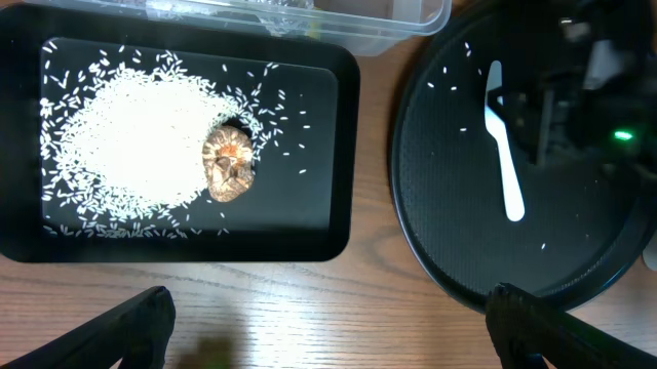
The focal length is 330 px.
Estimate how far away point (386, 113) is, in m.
0.335
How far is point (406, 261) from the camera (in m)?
0.355
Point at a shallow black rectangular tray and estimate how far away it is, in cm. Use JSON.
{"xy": [288, 218], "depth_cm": 32.3}
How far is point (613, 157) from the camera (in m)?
0.222
